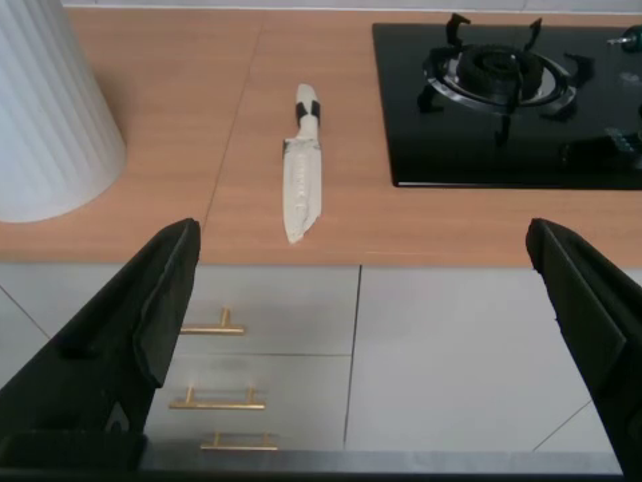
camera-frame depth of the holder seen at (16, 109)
approx. 14.4 inches
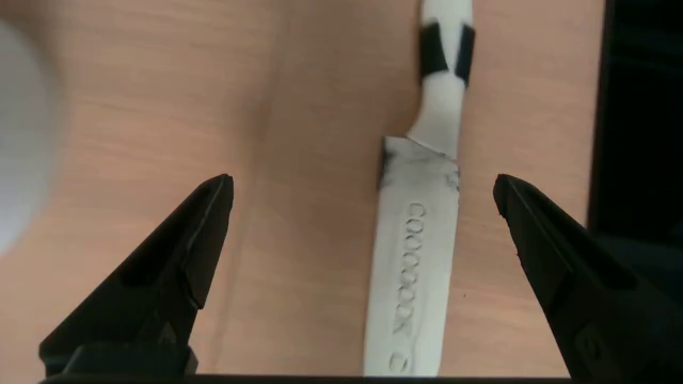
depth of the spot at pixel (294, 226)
approx. 8.9 inches
